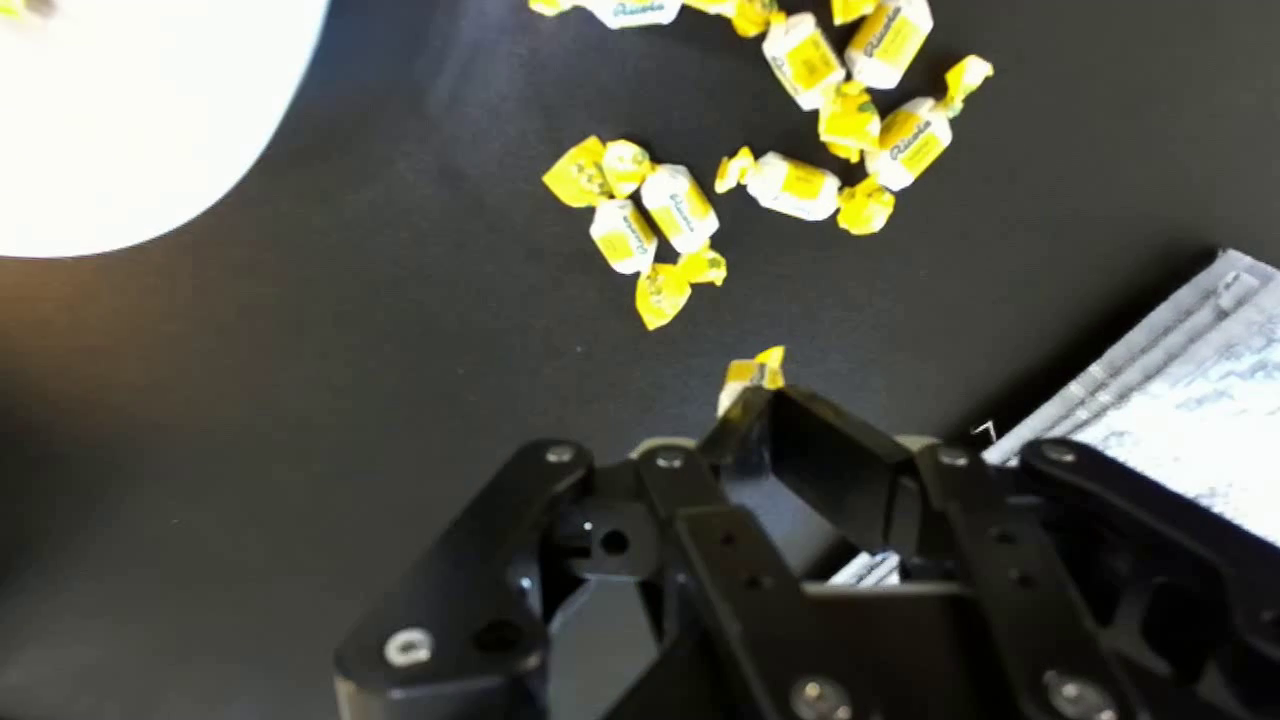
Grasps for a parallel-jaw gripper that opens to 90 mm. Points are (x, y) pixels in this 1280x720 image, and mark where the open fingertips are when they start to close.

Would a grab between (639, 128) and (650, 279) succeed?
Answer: No

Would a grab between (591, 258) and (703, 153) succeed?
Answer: Yes

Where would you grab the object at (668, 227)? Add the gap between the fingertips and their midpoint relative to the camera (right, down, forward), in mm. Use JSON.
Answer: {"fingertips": [[577, 259], [729, 163]], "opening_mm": 58, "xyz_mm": [2, -48, 236]}

